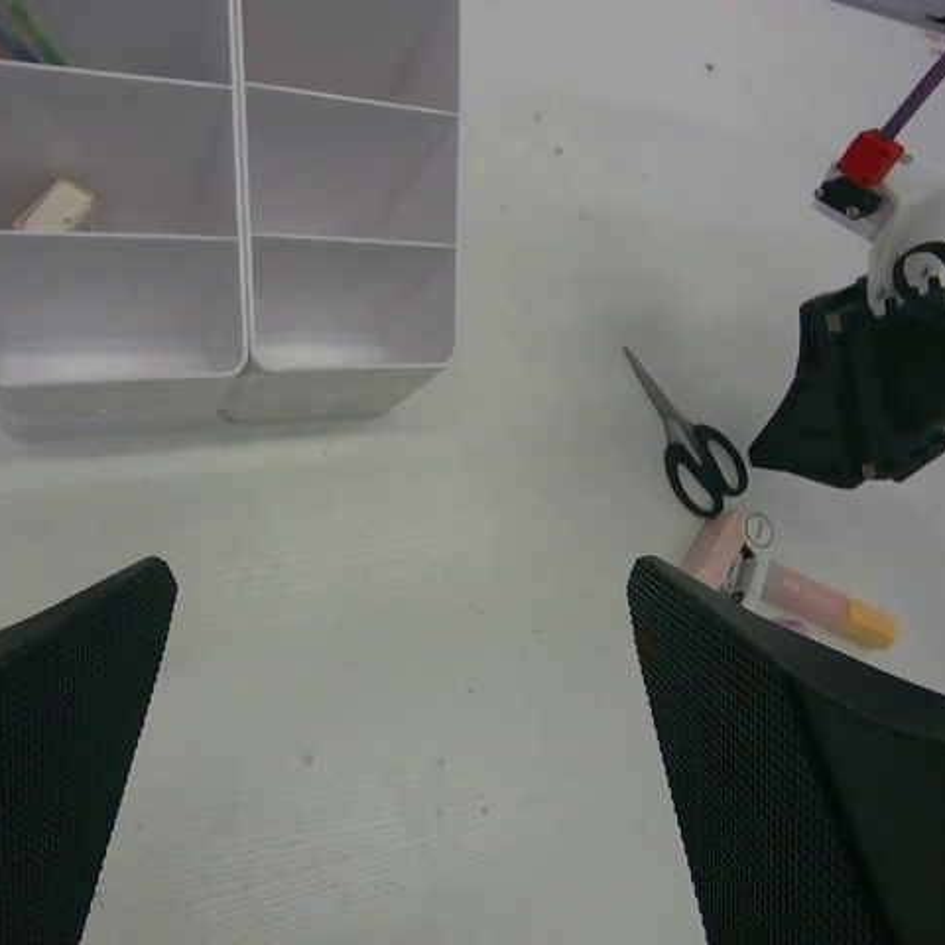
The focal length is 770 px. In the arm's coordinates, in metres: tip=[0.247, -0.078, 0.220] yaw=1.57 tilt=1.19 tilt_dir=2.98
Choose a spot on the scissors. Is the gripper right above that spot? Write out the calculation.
Scissors: at (699, 451)
Going straight down, the gripper lands at: (222, 673)
Error right in the image ≈ 0.280 m
Error up in the image ≈ 0.141 m
Image right, in the arm's axes = (cos(yaw), sin(yaw)) = (cos(1.57), sin(1.57)) = (0.001, 1.000)
Image up, in the arm's axes = (-sin(yaw), cos(yaw)) = (-1.000, 0.001)
Move = error right · image right + error up · image up = 0.280 · (0.001, 1.000) + 0.141 · (-1.000, 0.001) = (-0.141, 0.280) m
Goal = tip + move = (0.247, -0.078) + (-0.141, 0.280) = (0.106, 0.202) m
Length of the move = √((-0.141)² + 0.280²) = 0.313 m
Lined up (within 0.02 m)? 0.313 ≥ 0.02, so no
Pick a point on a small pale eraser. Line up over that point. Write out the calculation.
Small pale eraser: at (63, 207)
Going straight down, the gripper lands at: (222, 673)
Error right in the image ≈ -0.086 m
Error up in the image ≈ 0.175 m
Image right, in the arm's axes = (cos(yaw), sin(yaw)) = (cos(1.57), sin(1.57)) = (0.001, 1.000)
Image up, in the arm's axes = (-sin(yaw), cos(yaw)) = (-1.000, 0.001)
Move = error right · image right + error up · image up = -0.086 · (0.001, 1.000) + 0.175 · (-1.000, 0.001) = (-0.175, -0.086) m
Goal = tip + move = (0.247, -0.078) + (-0.175, -0.086) = (0.072, -0.164) m
Length of the move = √((-0.175)² + (-0.086)²) = 0.195 m
Lined up to begin with (within 0.02 m)? 0.195 ≥ 0.02, so no
